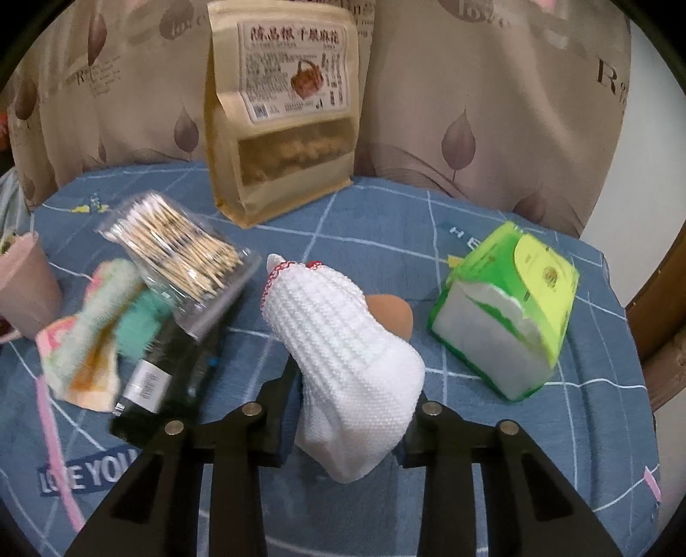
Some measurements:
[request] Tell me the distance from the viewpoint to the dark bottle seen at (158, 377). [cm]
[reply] About 11.1 cm from the camera.
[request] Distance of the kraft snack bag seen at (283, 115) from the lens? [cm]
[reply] The depth is 20.7 cm.
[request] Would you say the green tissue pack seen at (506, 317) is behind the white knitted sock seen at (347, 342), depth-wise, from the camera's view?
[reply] Yes
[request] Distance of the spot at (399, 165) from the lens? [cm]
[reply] About 34.4 cm.
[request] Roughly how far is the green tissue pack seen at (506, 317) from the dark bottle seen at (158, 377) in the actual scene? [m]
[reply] It's about 0.195 m.
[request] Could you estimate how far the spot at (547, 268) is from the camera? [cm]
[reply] Roughly 15.2 cm from the viewpoint.
